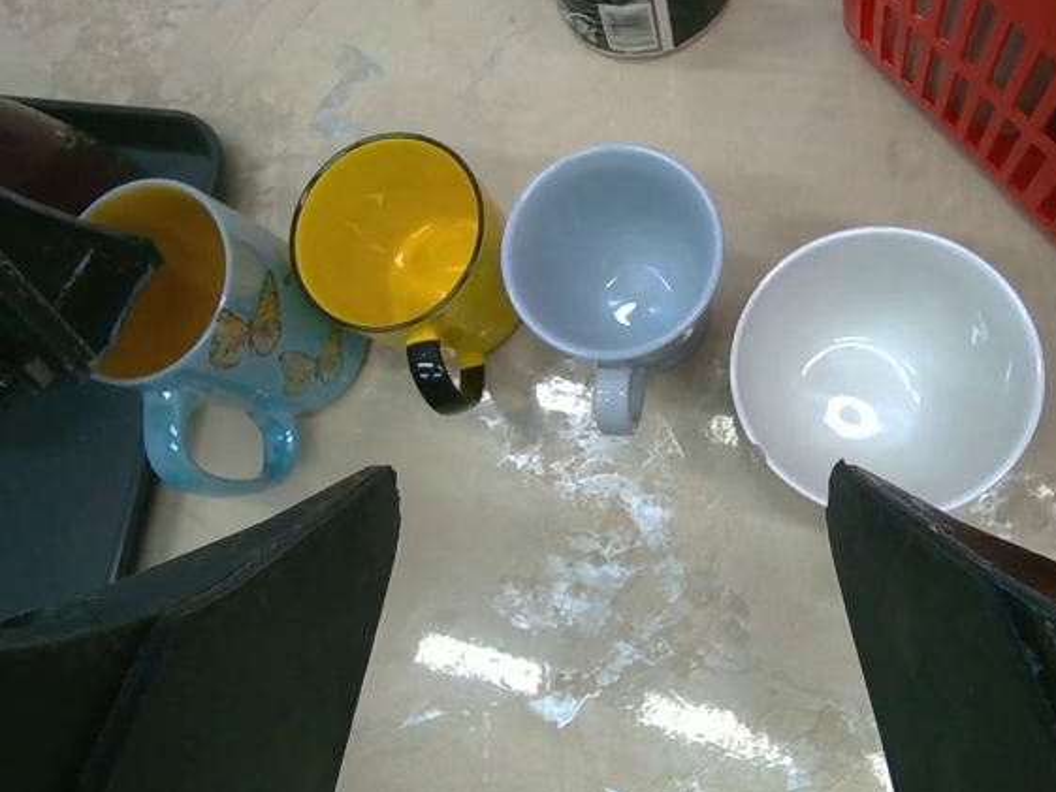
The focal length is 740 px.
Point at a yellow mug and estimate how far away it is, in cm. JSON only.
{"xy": [388, 241], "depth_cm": 37.6}
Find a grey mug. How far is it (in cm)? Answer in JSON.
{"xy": [612, 241], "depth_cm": 33.4}
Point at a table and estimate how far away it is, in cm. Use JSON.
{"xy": [620, 646], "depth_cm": 35.1}
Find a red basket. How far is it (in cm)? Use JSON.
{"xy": [1017, 42], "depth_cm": 26.4}
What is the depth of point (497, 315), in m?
0.35
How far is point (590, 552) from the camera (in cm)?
36.1
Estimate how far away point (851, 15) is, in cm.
35.0
